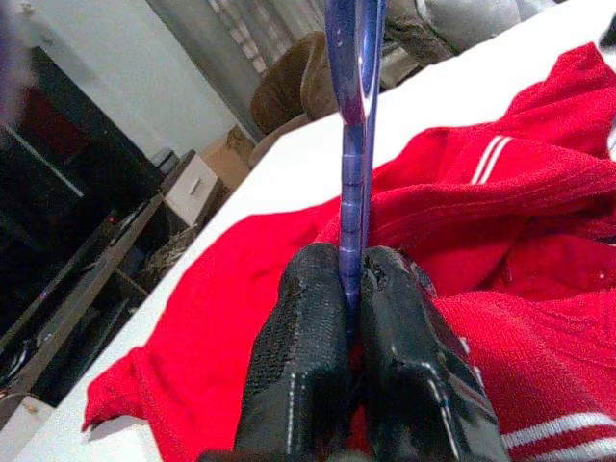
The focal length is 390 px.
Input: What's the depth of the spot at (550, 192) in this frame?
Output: approx. 15.3 cm
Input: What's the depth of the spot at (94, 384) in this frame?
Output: approx. 41.9 cm
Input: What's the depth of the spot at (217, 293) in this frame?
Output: approx. 42.5 cm
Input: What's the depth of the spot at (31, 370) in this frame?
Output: approx. 104.3 cm
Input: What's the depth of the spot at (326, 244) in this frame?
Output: approx. 9.4 cm
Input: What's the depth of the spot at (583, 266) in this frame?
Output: approx. 16.9 cm
